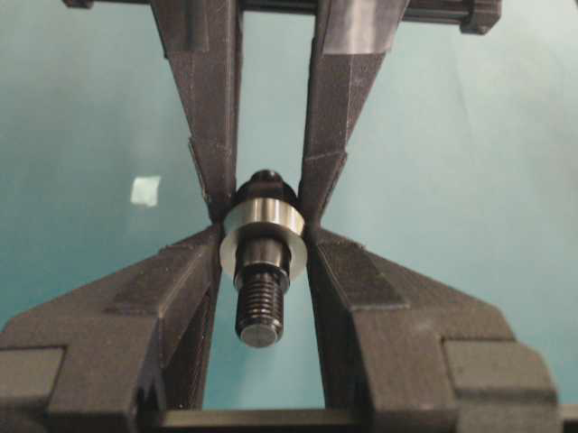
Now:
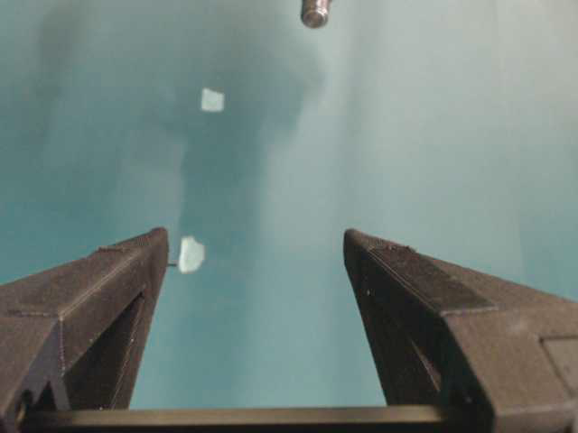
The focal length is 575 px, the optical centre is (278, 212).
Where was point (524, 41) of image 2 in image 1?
[552, 241]
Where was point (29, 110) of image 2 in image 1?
out of view
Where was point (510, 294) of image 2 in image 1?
on the gripper
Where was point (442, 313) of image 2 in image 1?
on the gripper
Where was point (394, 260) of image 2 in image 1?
on the gripper
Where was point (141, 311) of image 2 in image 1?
on the gripper
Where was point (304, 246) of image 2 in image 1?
out of view
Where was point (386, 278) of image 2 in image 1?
on the gripper
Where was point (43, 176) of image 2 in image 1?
out of view
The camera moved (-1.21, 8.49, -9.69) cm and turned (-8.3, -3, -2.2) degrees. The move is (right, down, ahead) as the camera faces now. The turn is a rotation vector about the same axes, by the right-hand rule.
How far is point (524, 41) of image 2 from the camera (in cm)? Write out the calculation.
Same point in image 1: (552, 241)
Lens distortion: small
Without the rotation = (552, 241) rotated by (8.3, 3, 2.2) degrees = (591, 169)
Disparity in y = 169 - 41 = 128 px
Pixels from centre = 169 - 212 = -43 px
Depth = (focal length * move down - pixels from centre * move ahead) / disparity = (575 * 8.49 - (-43) * (-9.69)) / 128 = (4881.75 - 416.67) / 128 = 4465.08 / 128 = 34.9 cm
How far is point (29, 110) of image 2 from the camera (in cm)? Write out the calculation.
Same point in image 1: out of view, so can't triangulate
Depth ~ 26.2 cm
